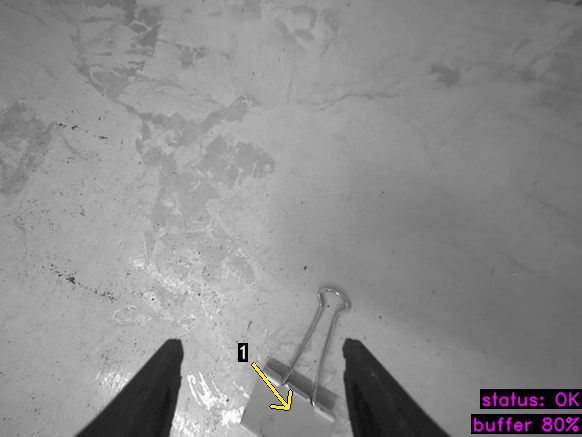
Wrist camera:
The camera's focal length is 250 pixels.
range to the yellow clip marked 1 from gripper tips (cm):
9.8
